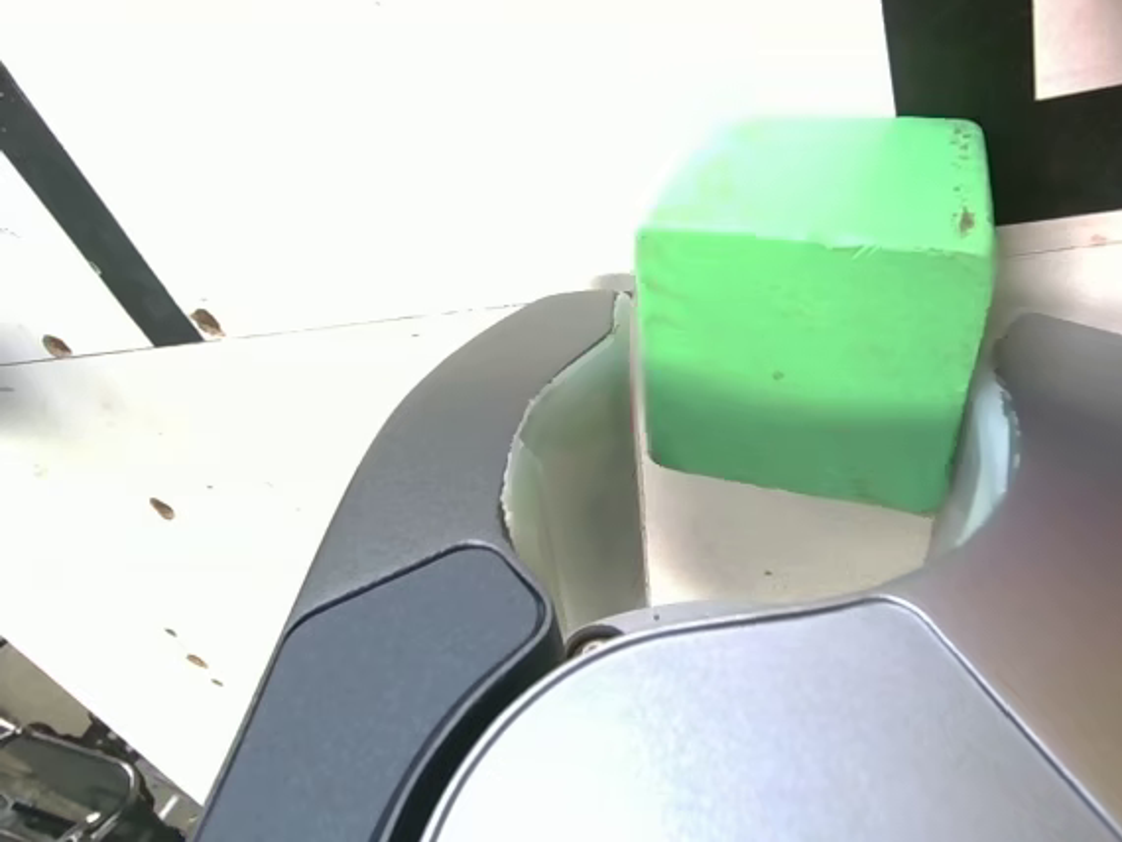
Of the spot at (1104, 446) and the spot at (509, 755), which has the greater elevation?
the spot at (509, 755)
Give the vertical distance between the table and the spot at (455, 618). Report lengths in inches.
3.3 in
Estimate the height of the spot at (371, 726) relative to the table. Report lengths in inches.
3.7 in
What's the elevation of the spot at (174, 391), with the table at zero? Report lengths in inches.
0.0 in
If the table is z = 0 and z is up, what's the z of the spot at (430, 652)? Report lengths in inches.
3.5 in
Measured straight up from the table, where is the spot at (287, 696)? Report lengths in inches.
3.7 in
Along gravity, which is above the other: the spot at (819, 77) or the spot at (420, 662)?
the spot at (420, 662)
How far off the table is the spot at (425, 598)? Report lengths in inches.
3.3 in
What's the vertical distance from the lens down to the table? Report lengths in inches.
4.6 in
